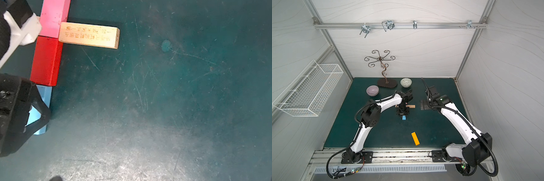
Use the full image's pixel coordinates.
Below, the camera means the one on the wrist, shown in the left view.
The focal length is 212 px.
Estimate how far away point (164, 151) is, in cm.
27.7
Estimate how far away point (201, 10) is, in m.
0.290
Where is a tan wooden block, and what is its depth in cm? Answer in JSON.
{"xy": [89, 35], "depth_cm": 27.9}
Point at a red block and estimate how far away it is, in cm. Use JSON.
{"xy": [46, 61], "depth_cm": 28.2}
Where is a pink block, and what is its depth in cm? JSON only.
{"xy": [54, 12], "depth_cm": 28.4}
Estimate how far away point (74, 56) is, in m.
0.293
